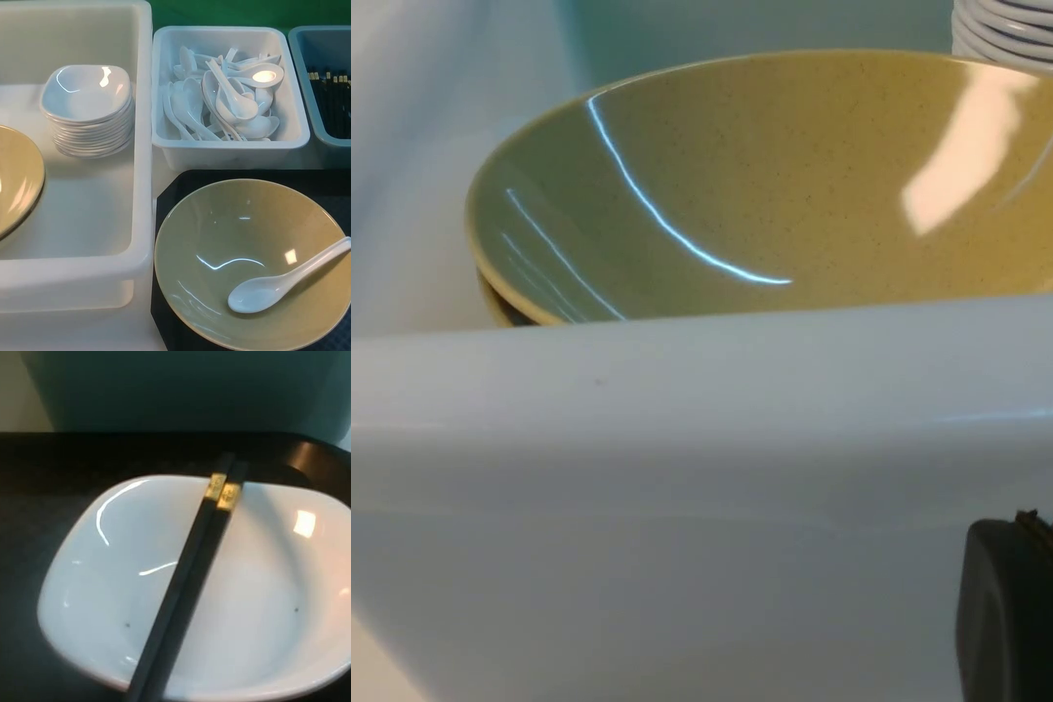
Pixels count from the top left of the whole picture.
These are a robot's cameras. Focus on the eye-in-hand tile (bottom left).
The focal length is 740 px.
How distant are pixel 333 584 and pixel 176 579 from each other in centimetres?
6.2

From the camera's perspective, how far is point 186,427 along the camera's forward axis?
40.1 cm

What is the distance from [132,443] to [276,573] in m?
0.128

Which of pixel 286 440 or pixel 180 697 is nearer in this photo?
pixel 180 697

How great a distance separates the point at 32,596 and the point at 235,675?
9.9 cm

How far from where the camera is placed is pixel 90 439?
0.402 meters

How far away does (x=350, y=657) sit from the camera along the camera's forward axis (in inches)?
9.51

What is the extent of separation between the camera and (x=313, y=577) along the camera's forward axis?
0.975ft

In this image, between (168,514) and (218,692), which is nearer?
(218,692)

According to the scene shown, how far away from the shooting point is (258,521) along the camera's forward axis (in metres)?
0.316

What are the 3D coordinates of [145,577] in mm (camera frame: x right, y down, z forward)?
(-13, 22, 318)

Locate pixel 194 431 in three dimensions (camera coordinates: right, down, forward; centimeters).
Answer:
(1.1, -5.2, 40.3)

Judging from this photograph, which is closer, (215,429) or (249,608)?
(249,608)

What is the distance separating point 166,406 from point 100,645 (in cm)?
15.7

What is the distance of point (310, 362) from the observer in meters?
0.358

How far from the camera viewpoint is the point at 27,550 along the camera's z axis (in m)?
0.346

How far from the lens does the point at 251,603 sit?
1.003 ft

